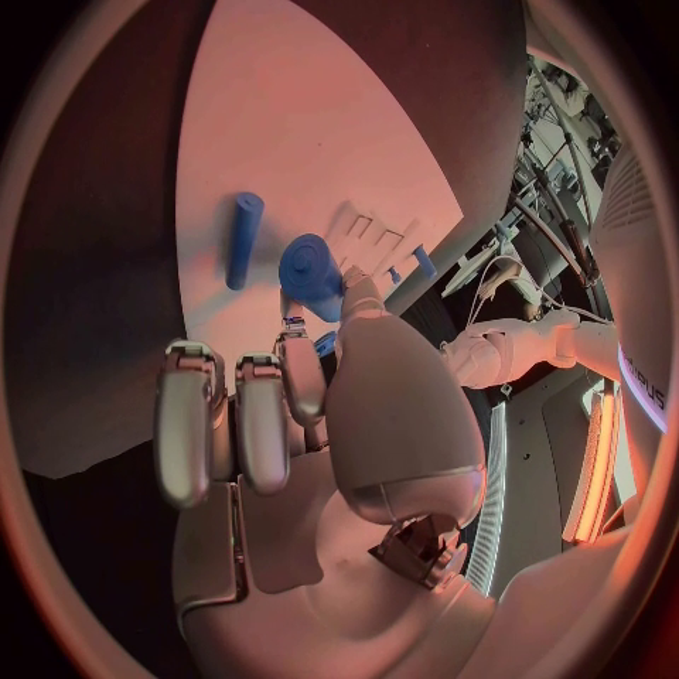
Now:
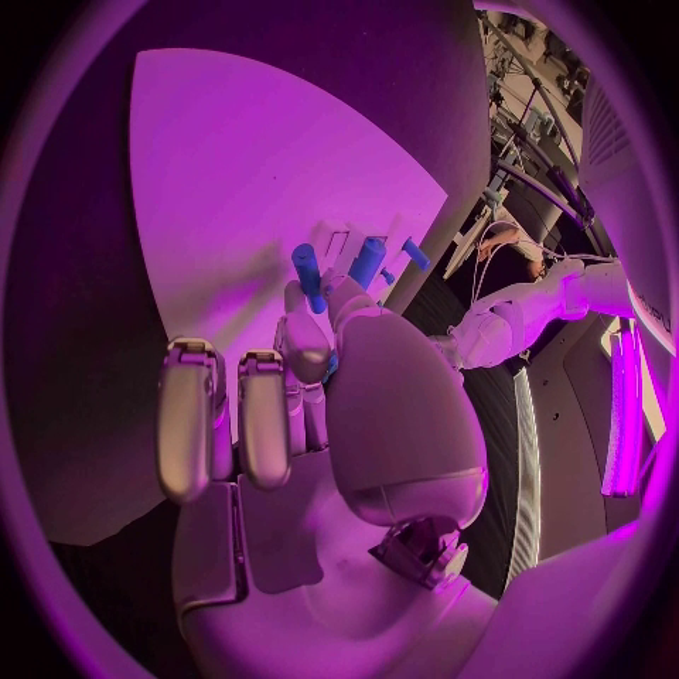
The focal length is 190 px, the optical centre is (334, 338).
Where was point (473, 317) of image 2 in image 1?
[466, 338]
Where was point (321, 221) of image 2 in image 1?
[348, 201]
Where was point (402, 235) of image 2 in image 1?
[415, 240]
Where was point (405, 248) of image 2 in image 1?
[415, 253]
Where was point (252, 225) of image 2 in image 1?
[287, 182]
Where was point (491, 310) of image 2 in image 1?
[484, 336]
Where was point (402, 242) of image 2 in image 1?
[414, 247]
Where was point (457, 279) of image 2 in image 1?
[454, 300]
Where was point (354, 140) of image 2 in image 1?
[395, 136]
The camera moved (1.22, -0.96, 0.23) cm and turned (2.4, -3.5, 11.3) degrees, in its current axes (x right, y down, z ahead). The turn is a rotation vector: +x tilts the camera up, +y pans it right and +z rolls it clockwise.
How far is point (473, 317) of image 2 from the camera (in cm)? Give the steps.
Match in image 1: (466, 338)
Lens distortion: too large to triangulate
Depth ≈ 32.0 cm
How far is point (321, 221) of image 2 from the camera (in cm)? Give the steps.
Match in image 1: (348, 201)
Lens distortion: too large to triangulate
Depth ≈ 12.9 cm
